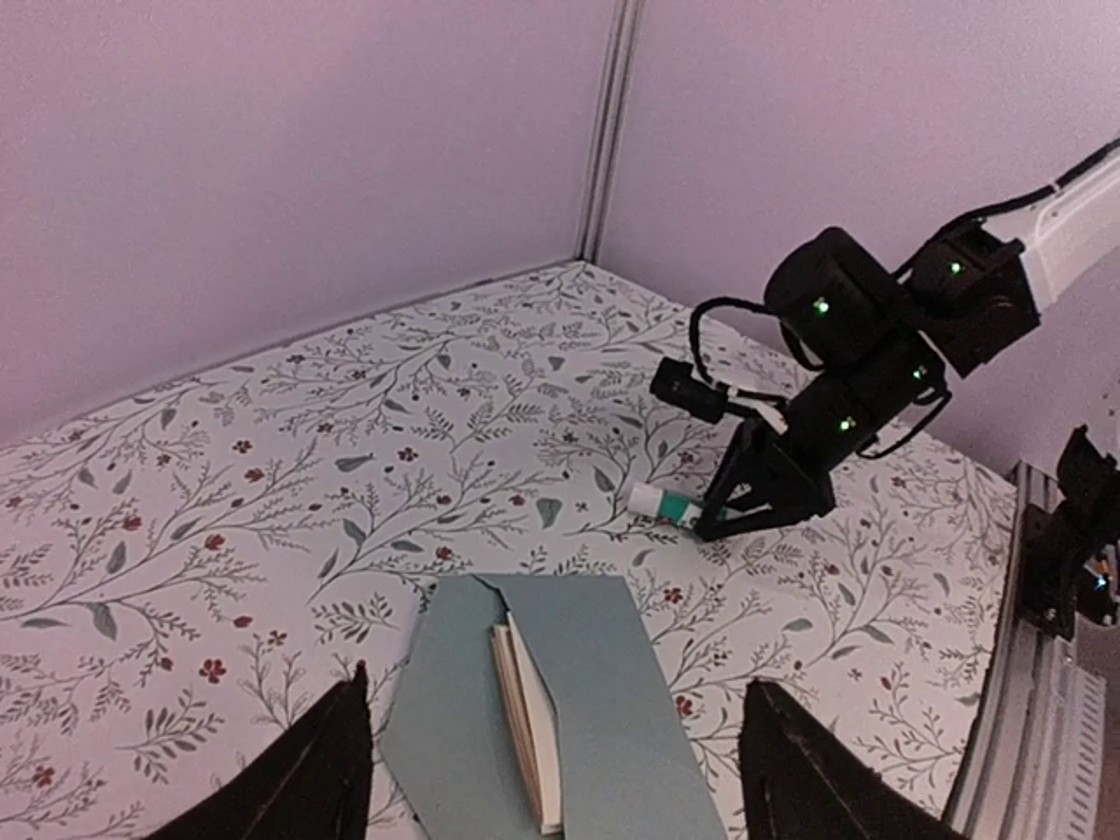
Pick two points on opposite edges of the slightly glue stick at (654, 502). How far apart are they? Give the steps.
Actual size ≈ 5.3 cm
Edge pixels: (631, 495), (698, 516)
Size in the image = √((698 − 631)² + (516 − 495)²) = 70 px
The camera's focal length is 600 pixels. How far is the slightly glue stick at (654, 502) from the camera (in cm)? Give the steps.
Depth = focal length × actual size ÷ size in the image = 600 × 5.3 ÷ 70 = 45.4 cm
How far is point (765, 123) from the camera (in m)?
0.701
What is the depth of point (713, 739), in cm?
30.3
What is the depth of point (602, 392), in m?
0.598
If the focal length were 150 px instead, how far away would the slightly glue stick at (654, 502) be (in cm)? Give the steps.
Depth = focal length × actual size ÷ size in the image = 150 × 5.3 ÷ 70 = 11.4 cm
